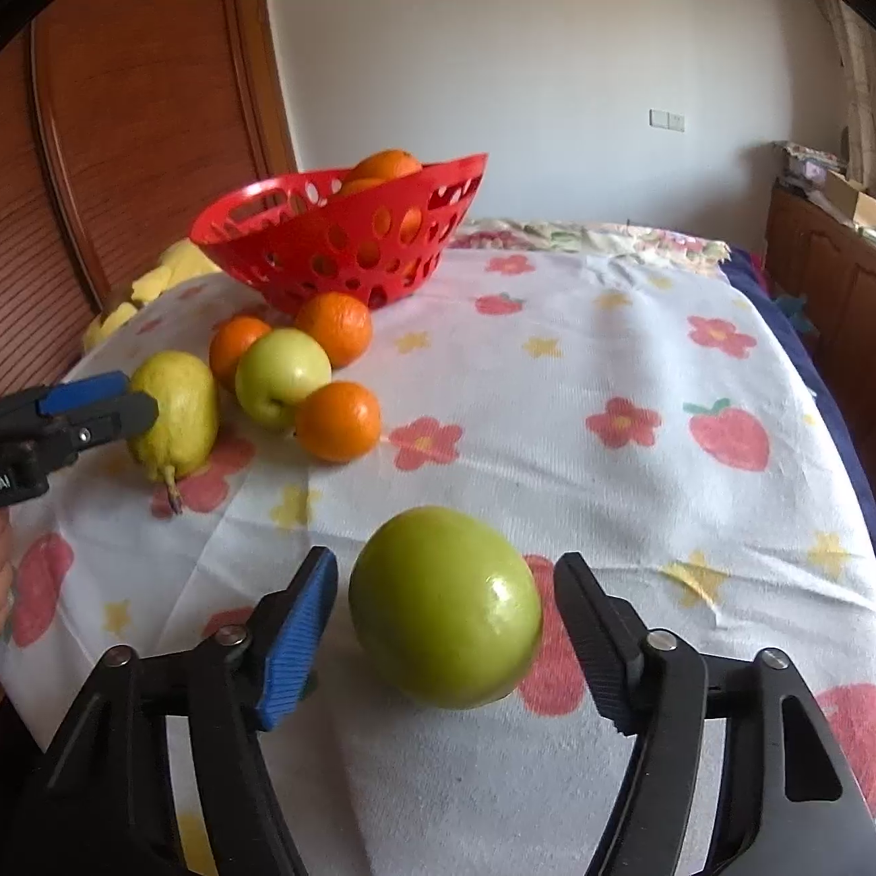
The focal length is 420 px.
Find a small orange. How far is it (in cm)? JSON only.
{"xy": [338, 421], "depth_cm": 16.4}
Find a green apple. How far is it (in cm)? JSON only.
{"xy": [447, 606], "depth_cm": 8.2}
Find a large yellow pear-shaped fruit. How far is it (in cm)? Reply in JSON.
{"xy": [180, 439], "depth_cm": 16.8}
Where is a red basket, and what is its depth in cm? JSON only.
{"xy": [282, 235], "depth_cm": 19.1}
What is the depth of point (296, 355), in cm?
17.9
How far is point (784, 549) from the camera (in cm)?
12.1
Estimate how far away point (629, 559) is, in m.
0.134
